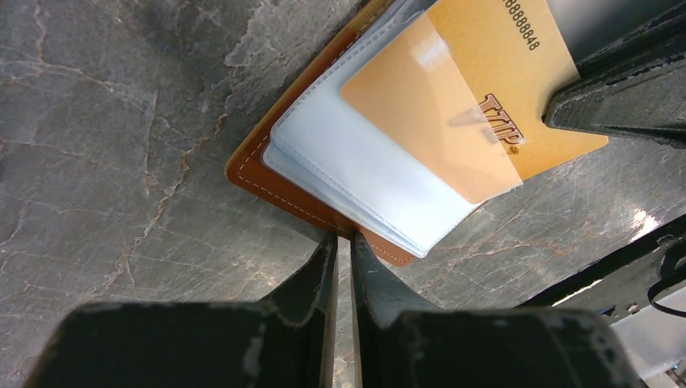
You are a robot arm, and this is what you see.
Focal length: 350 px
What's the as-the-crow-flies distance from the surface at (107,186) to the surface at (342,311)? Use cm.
12.9 cm
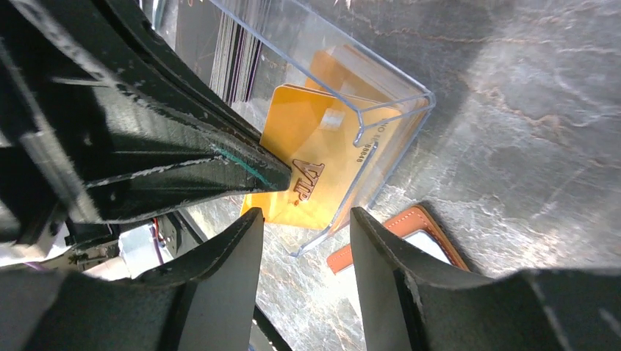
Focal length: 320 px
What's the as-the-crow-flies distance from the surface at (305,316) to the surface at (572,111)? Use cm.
26.5 cm
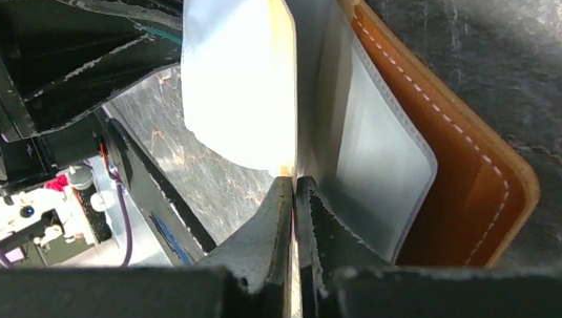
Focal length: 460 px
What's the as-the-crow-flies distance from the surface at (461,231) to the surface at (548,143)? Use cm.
3.0 cm
